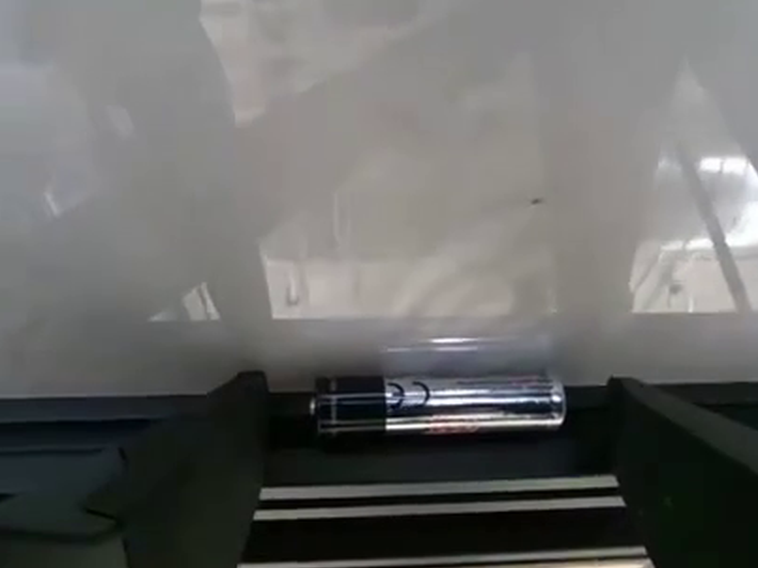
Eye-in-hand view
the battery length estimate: 42 millimetres
